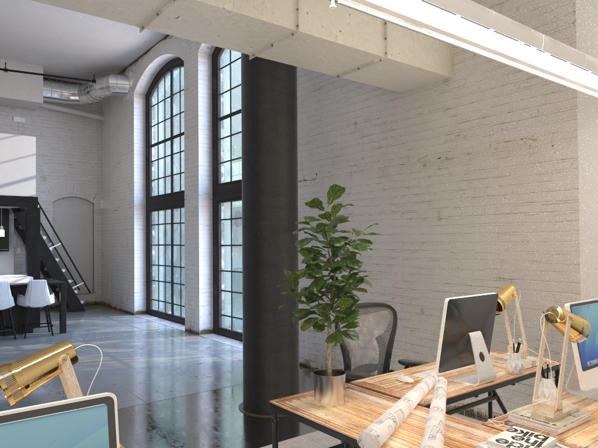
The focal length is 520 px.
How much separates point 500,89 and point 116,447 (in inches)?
161

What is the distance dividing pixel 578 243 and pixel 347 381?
198 centimetres

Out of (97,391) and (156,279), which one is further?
(156,279)

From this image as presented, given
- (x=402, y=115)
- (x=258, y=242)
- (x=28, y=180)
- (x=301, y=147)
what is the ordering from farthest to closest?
(x=28, y=180), (x=301, y=147), (x=402, y=115), (x=258, y=242)

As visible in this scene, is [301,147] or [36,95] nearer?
[301,147]

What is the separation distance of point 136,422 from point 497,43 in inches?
157

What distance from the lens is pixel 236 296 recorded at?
8267mm

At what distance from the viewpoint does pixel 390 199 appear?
5.23 metres

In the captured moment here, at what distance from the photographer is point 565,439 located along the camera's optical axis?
206 centimetres

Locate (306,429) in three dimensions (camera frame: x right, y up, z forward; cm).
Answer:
(6, -162, 424)

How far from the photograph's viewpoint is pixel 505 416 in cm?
233

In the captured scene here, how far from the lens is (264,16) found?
342 cm

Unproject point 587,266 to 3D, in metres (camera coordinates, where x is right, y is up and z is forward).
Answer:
(2.07, -0.25, 3.73)

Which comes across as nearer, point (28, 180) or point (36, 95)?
point (28, 180)

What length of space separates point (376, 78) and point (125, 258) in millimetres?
8402

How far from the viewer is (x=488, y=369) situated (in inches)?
113

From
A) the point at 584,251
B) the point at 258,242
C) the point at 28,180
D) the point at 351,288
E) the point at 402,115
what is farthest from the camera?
the point at 28,180

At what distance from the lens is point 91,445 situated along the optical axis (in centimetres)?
112

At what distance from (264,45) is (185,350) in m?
4.87

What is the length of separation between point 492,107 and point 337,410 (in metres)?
3.04

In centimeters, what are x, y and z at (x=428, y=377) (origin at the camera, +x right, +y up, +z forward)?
(69, -78, 275)

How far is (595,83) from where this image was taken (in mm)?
2948

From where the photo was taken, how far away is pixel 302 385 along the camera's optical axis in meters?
5.52
